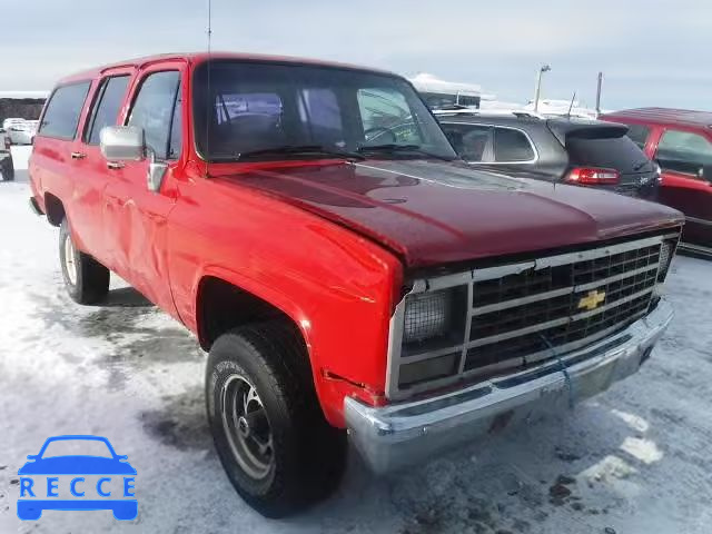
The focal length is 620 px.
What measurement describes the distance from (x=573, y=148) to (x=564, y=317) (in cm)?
423

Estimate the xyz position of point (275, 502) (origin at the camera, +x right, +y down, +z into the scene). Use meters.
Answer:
(-0.33, 0.98, 2.58)

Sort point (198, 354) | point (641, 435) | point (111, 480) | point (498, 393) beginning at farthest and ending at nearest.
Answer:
point (198, 354), point (641, 435), point (111, 480), point (498, 393)

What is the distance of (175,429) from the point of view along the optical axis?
334 cm

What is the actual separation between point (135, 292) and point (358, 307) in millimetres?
4097

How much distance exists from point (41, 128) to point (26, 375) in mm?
2832

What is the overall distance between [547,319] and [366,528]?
1164mm

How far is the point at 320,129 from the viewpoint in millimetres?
3441

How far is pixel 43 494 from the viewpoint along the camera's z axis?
9.11 ft

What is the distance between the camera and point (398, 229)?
2137mm

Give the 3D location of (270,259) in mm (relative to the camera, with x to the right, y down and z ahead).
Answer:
(-325, -28, 2377)

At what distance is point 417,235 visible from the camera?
6.91 feet

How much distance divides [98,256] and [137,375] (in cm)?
92

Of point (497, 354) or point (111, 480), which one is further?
point (111, 480)

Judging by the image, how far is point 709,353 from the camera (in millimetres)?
4621

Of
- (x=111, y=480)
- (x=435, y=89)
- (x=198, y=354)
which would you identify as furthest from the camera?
(x=435, y=89)

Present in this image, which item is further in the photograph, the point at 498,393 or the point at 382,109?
the point at 382,109

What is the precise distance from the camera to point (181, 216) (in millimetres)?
2988

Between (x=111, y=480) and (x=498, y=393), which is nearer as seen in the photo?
(x=498, y=393)

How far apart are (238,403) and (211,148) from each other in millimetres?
1232

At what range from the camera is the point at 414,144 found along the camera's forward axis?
3.82 m

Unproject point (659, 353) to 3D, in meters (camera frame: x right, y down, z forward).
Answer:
(2.23, 0.63, 4.59)

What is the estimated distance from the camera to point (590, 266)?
8.37ft
